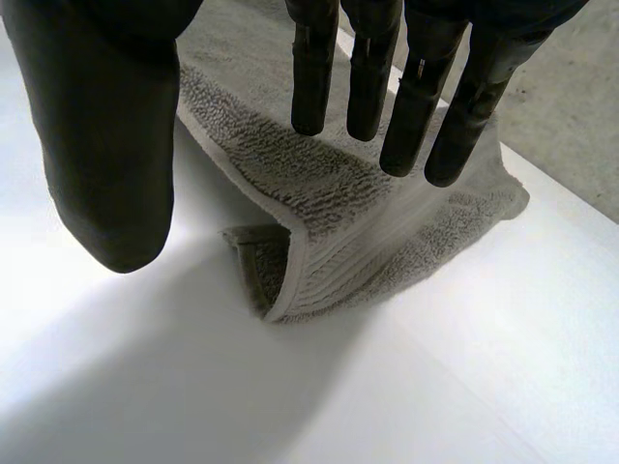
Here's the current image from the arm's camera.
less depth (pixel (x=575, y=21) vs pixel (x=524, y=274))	pixel (x=524, y=274)
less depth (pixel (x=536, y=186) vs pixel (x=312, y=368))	pixel (x=312, y=368)
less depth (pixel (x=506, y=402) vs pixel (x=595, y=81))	pixel (x=506, y=402)
